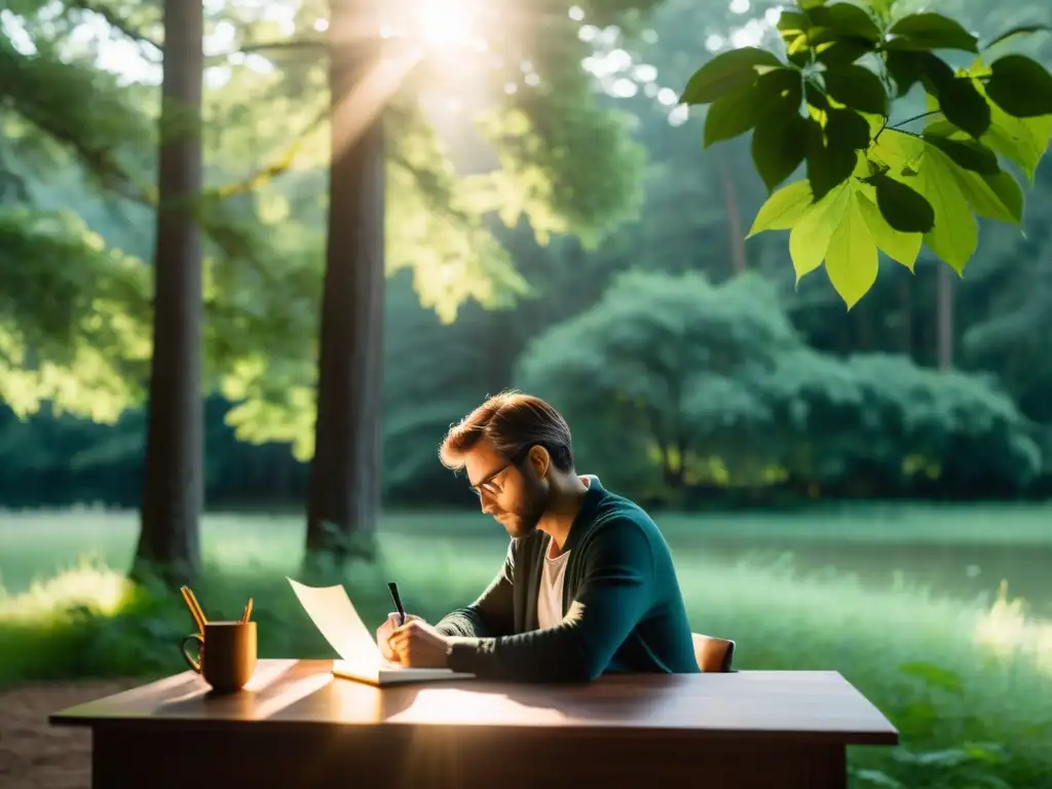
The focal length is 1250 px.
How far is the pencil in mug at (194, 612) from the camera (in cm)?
228.5
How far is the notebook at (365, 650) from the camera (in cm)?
244.9
